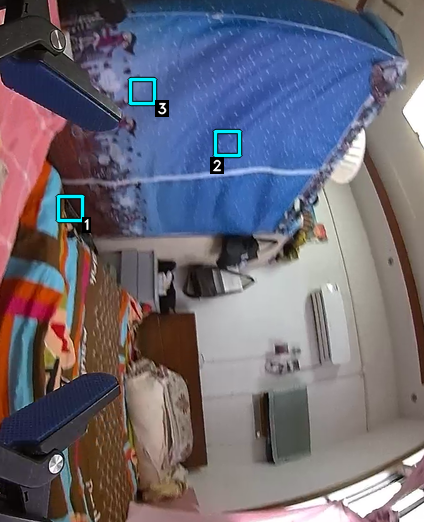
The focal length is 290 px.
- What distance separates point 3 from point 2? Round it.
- 0.4 m
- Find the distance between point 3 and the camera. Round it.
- 0.8 m
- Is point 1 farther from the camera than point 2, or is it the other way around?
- point 1
